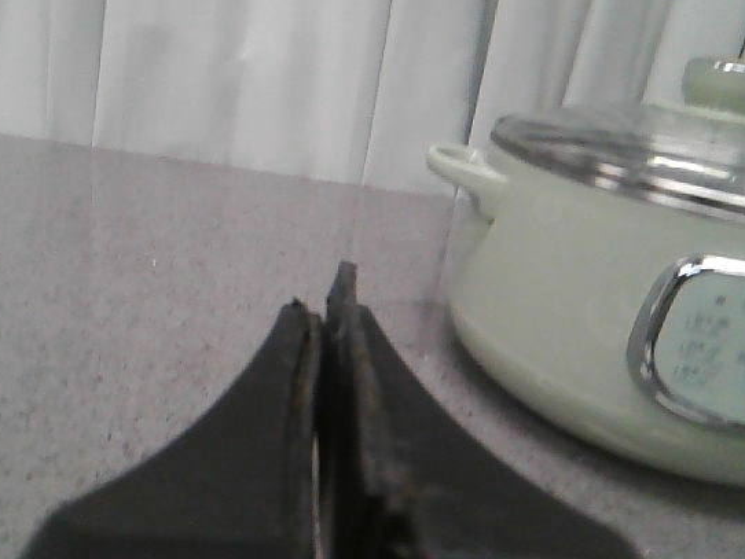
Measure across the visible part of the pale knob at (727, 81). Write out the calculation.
True span: about 2.7 cm
Endpoints: (722, 110), (732, 58)
Apparent span = sqrt((732 - 722)^2 + (110 - 58)^2) = 53 px
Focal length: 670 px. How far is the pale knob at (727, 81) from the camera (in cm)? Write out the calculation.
Distance from the camera = focal length * true span / apparent span = 670 * 2.7 / 53 = 34.1 cm
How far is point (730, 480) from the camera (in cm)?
31.4
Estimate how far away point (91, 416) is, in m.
0.311
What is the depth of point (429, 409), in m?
0.085
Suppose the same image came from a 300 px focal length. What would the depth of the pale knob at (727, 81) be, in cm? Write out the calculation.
Distance from the camera = focal length * true span / apparent span = 300 * 2.7 / 53 = 15.3 cm
